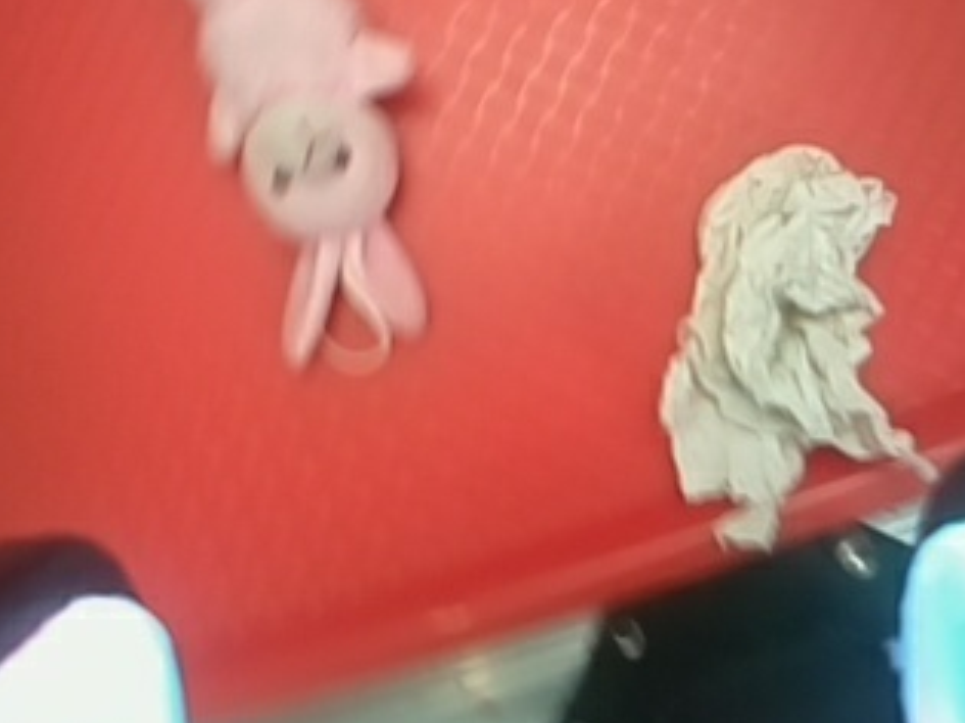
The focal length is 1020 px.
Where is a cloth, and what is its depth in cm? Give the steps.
Pixel: (761, 387)
Edges: (755, 162), (801, 474)
Apparent size = sqrt((801 - 755)^2 + (474 - 162)^2) = 315 px
True size ≈ 7.8 cm
Depth = focal length * true size / apparent size = 1020 * 7.8 / 315 = 25.3 cm
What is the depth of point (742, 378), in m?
0.236
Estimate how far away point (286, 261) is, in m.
0.275
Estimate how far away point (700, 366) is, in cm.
25.1
